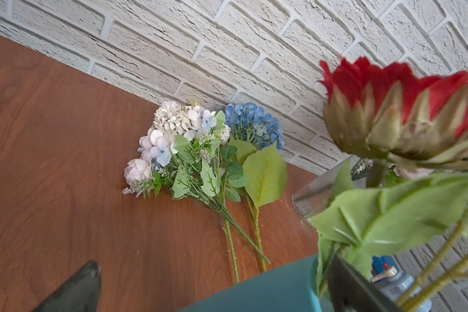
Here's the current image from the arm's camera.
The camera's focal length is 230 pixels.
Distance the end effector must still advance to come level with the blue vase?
About 1.5 centimetres, forward only.
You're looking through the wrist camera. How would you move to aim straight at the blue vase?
Translate 3.8 centimetres right and 5.5 centimetres down.
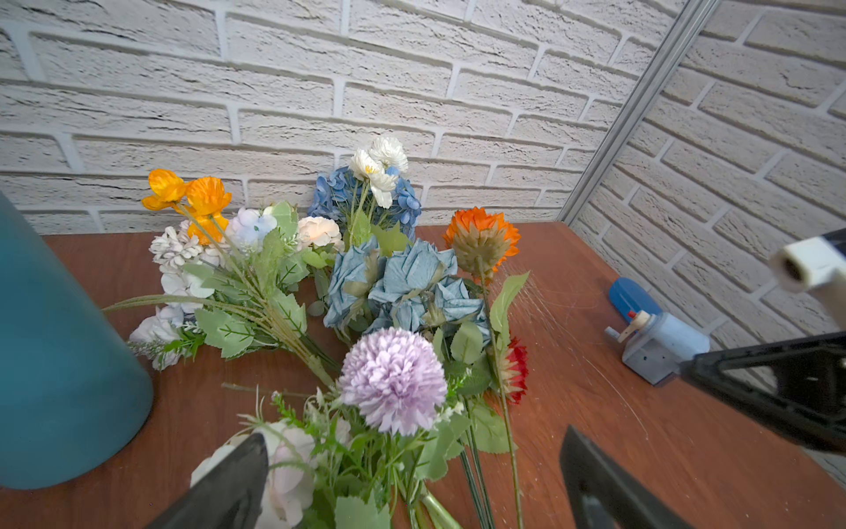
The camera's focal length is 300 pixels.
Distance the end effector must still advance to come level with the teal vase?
About 8.0 centimetres, forward only.
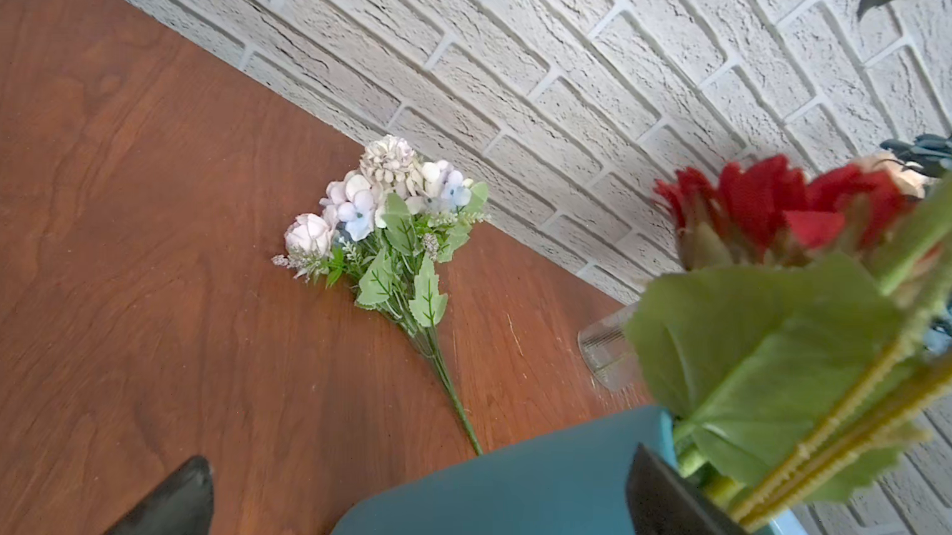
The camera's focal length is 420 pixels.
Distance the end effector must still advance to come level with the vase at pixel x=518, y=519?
About 3.3 centimetres, forward only.
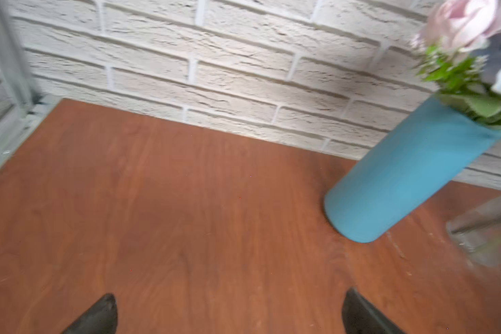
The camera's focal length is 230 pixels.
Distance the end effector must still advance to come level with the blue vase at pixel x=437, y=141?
About 18.1 centimetres, forward only.
